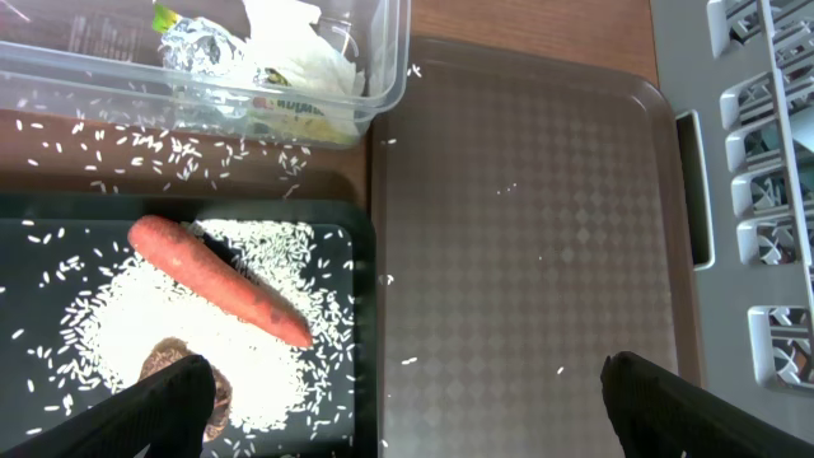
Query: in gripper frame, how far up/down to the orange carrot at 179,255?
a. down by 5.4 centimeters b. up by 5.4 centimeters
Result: a. down by 5.4 centimeters
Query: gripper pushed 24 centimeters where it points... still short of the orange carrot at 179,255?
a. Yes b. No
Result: b. No
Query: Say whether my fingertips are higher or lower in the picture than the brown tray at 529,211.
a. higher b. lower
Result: b. lower
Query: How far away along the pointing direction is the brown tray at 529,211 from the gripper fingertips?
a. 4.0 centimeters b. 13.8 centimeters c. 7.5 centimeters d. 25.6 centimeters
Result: d. 25.6 centimeters
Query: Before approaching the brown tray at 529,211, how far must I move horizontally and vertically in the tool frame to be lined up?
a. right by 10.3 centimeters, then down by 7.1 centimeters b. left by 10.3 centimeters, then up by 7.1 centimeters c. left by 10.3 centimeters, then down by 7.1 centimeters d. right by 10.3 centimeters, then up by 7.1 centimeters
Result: a. right by 10.3 centimeters, then down by 7.1 centimeters
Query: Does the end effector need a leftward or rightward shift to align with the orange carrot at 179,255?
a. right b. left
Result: b. left
